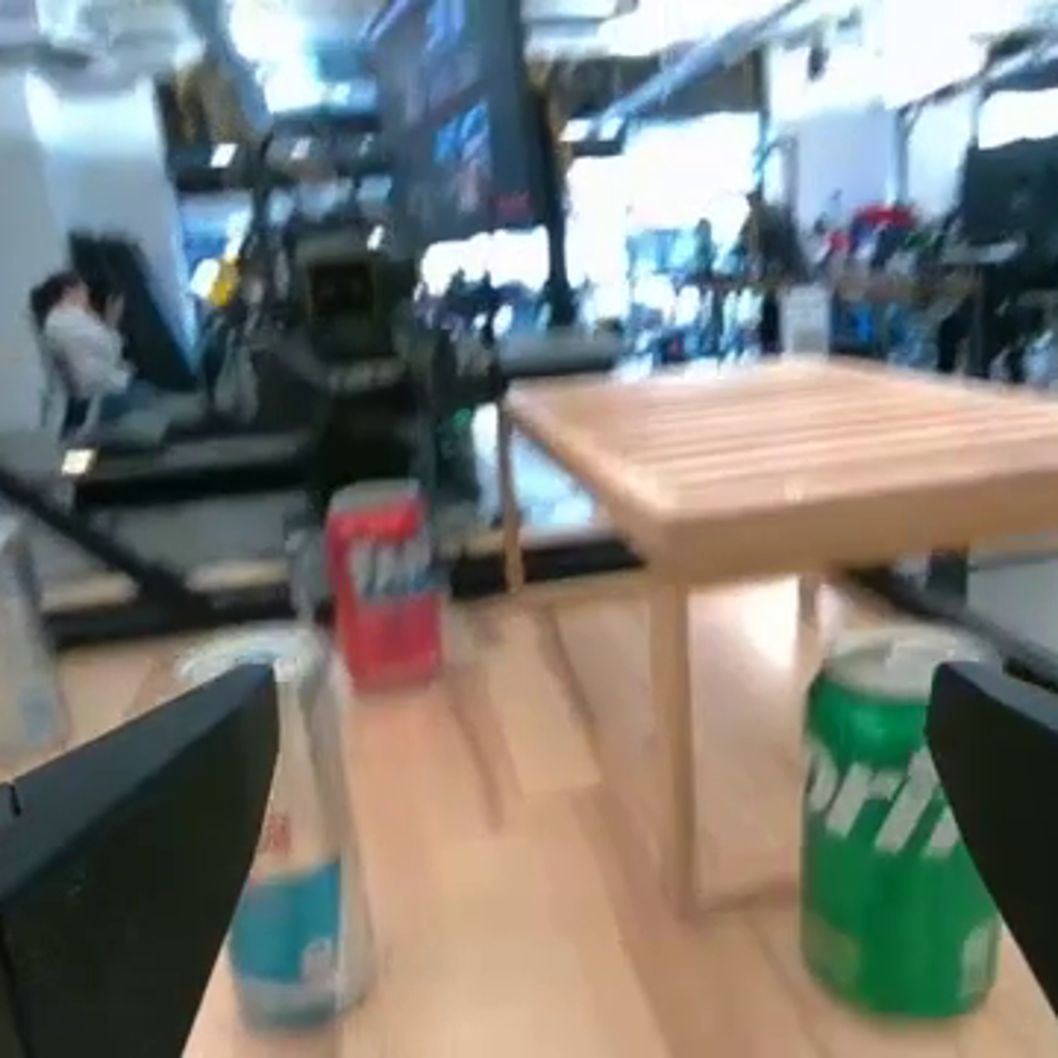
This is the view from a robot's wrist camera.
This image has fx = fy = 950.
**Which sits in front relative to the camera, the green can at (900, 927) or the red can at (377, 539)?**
The green can.

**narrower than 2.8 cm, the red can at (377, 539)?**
Nope.

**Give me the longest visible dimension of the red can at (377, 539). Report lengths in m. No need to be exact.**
0.13 m.

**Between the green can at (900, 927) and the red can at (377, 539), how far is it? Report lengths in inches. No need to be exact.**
14 in.

